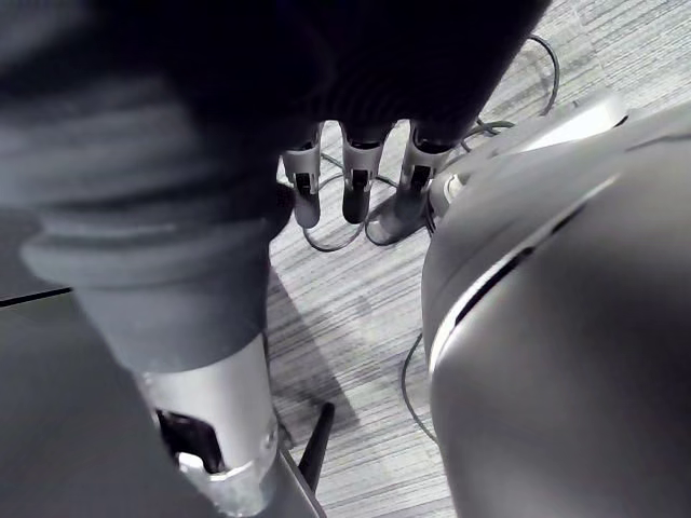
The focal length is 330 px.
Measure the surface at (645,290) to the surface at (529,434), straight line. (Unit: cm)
3.9 cm.
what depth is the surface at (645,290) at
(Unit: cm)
6.9 cm.
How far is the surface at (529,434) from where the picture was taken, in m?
0.073 m.
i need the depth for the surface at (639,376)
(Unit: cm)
6.0 cm.
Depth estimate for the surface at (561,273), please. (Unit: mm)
90 mm.
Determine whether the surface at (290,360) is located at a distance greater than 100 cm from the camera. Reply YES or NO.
NO.
